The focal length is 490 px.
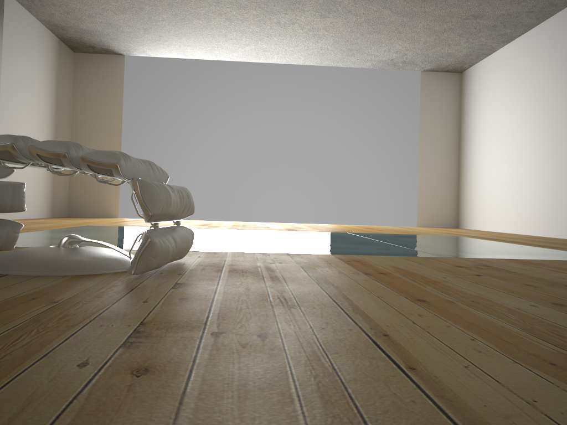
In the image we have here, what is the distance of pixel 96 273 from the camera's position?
155cm

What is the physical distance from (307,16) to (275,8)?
0.42m

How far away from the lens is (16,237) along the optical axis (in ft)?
6.67

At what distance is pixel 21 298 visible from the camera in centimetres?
113

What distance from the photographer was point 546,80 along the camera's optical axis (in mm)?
5519

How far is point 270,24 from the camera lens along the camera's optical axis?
19.5 feet

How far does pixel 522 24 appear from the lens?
5693mm

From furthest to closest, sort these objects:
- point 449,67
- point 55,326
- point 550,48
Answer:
point 449,67 > point 550,48 > point 55,326

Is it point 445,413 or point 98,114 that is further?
point 98,114

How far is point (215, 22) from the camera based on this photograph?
5959 millimetres

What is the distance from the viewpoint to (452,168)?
772cm

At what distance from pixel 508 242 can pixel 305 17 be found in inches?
133

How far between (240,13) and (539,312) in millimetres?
5209

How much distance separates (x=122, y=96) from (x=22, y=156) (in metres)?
6.22

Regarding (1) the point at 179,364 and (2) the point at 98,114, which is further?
(2) the point at 98,114

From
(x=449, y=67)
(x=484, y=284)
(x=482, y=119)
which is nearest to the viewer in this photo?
(x=484, y=284)

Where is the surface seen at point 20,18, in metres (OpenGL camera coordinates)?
(-3.00, 2.05, -5.60)

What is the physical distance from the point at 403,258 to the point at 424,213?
5.51 metres

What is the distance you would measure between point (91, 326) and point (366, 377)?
512mm

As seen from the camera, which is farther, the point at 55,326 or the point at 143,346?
the point at 55,326

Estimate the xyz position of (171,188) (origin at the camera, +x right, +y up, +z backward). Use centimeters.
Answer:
(-39, 3, -169)

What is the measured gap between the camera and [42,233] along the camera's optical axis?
3.40m

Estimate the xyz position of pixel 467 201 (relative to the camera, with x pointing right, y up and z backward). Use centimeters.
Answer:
(277, -6, -740)
